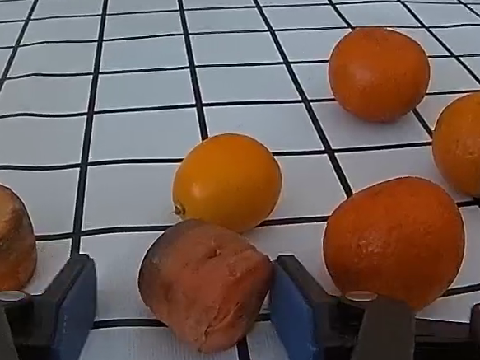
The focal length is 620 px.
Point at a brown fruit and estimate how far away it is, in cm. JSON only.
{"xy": [205, 282], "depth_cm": 13.8}
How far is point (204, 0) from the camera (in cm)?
38.3
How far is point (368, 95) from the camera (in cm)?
23.6
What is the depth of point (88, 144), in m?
0.244
